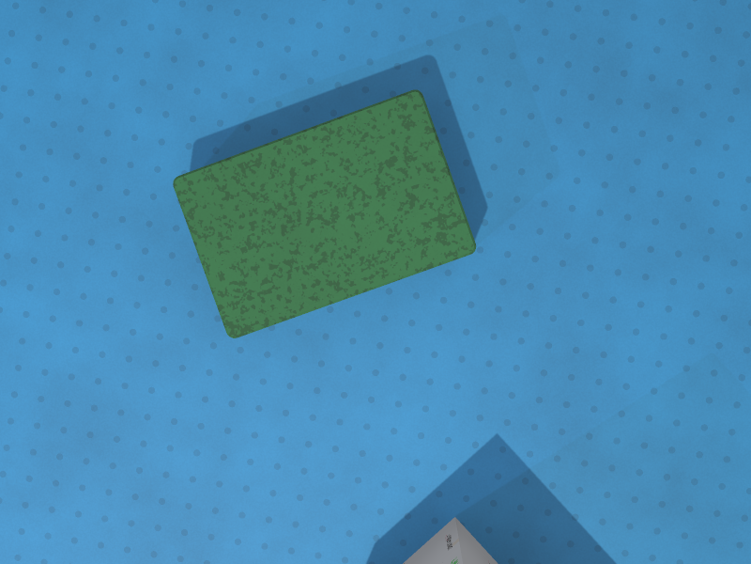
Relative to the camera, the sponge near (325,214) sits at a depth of 16.0 inches.
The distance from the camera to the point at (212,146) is 17.1 inches.
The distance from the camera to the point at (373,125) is 15.9 inches.
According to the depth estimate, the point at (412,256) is 16.0 inches from the camera.
